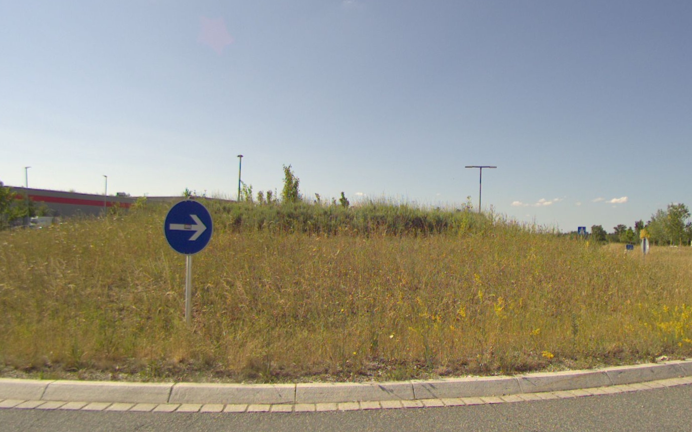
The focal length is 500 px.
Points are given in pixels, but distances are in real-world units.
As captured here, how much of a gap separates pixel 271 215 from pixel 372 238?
8.63 ft

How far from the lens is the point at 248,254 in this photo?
8.79m

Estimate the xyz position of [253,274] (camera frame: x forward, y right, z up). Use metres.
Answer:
(7.87, -1.43, -0.88)

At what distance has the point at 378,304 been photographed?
700cm

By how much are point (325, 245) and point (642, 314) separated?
543 centimetres

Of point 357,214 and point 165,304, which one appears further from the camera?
point 357,214

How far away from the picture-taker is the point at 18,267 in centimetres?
863

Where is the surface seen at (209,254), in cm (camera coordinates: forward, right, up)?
(791, -212, -58)

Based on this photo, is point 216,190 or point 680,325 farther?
point 216,190

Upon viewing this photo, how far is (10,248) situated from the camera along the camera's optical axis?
33.0 feet

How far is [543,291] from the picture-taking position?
23.5ft

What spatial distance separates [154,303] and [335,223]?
16.2 ft

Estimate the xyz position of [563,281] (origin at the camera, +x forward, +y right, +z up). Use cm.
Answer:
(867, 391, -114)

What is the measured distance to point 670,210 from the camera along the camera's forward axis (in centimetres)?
5525

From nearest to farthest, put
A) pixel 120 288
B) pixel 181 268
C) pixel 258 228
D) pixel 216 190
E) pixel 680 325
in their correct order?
pixel 680 325, pixel 120 288, pixel 181 268, pixel 258 228, pixel 216 190

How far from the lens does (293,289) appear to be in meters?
7.34

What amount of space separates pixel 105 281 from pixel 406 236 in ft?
19.4

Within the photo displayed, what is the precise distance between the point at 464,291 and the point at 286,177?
8716 mm

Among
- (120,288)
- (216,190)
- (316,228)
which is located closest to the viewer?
(120,288)

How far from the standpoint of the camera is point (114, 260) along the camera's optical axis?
8.25 metres

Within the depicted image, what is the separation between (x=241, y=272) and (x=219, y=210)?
533 centimetres

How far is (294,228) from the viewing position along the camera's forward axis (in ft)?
35.7

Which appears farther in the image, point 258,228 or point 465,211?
point 465,211
